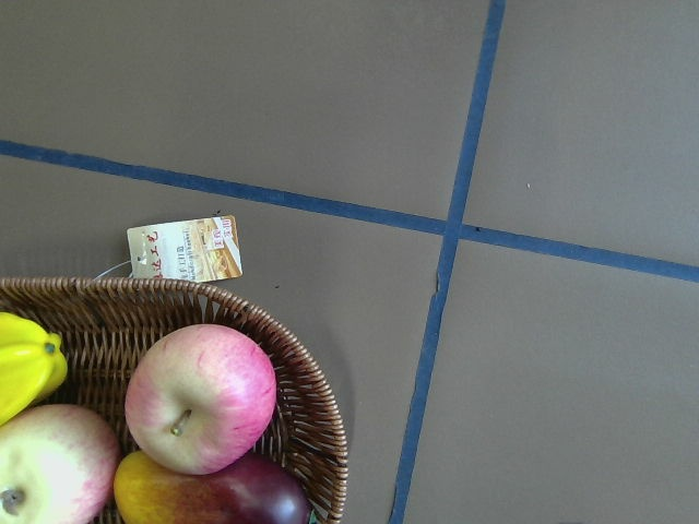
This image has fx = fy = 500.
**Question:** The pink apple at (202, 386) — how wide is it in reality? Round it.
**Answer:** approximately 3 inches

